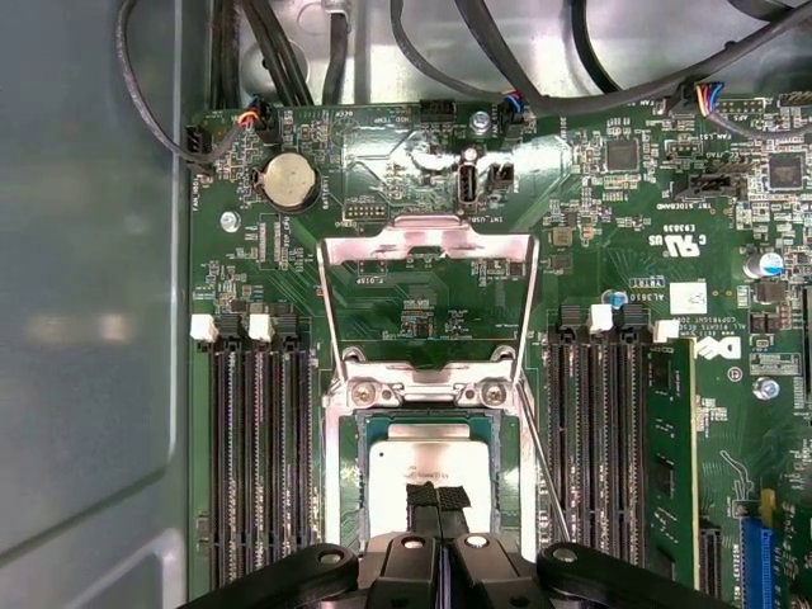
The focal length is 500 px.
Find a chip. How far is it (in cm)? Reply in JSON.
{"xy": [784, 165], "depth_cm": 18.0}
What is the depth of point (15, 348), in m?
0.114
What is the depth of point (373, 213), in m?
0.188
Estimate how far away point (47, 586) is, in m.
0.123
